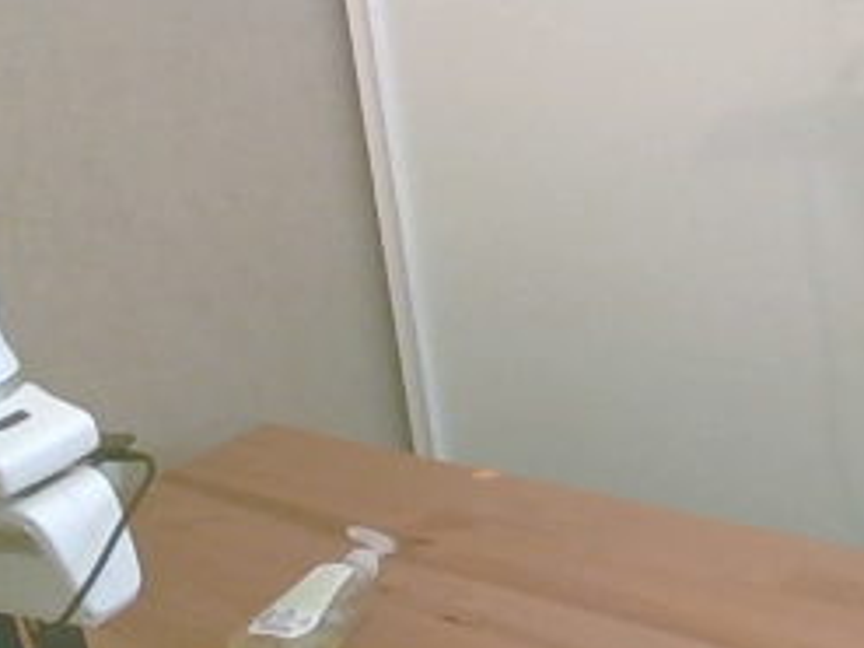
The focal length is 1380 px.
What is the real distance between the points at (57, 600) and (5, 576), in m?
0.043
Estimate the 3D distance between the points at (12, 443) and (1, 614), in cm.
14.1
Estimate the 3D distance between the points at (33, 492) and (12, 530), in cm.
4.1
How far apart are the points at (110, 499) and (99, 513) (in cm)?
1.0
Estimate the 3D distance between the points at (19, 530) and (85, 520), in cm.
4.4
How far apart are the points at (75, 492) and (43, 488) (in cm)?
1.6
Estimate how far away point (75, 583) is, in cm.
70.0
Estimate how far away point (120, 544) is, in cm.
72.0
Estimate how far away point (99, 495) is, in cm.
71.8
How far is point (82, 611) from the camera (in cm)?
70.8
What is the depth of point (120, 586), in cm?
71.6
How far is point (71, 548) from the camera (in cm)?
69.8
